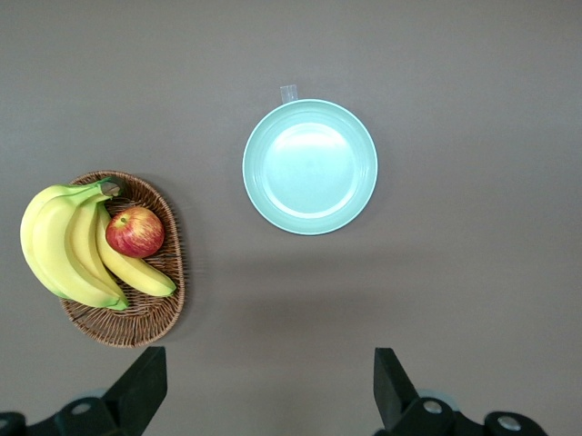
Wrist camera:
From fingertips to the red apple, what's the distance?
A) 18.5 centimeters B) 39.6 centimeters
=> B
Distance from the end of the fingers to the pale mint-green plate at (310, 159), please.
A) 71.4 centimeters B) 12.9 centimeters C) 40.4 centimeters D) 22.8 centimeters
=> C
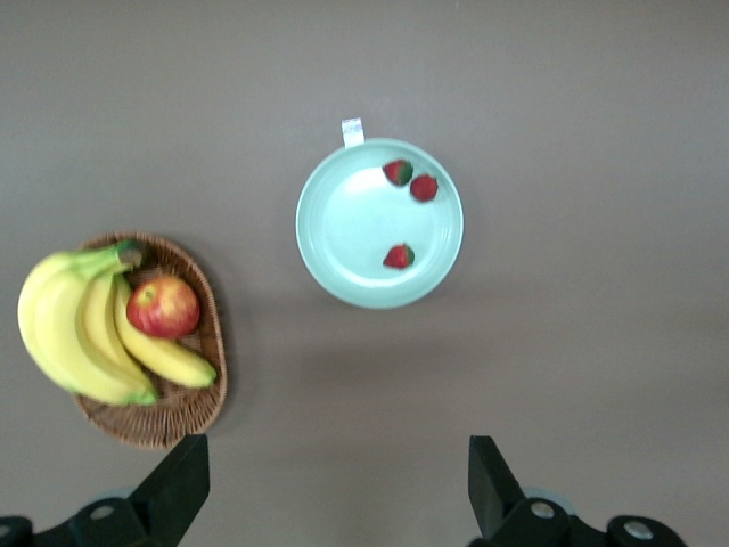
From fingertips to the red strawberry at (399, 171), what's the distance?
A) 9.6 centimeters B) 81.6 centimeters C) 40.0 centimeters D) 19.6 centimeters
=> C
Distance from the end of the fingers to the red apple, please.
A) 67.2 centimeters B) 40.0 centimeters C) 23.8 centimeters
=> B
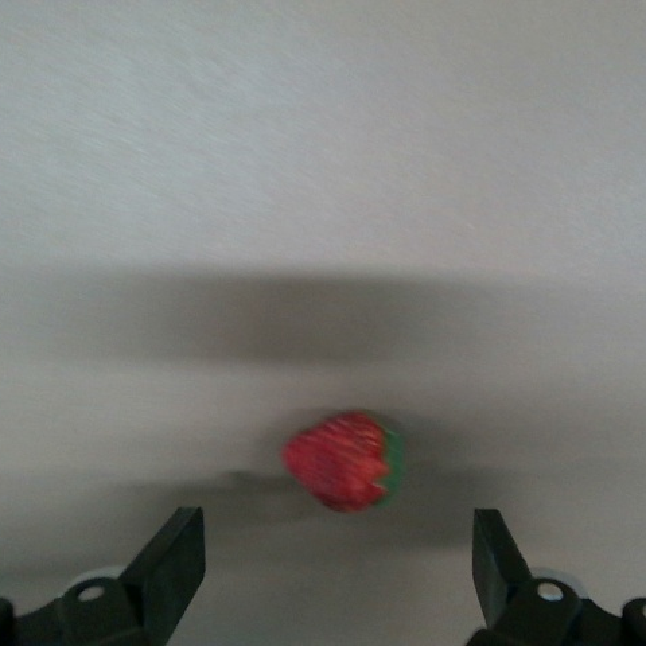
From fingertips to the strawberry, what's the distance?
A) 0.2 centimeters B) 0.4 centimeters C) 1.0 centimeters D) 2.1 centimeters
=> D
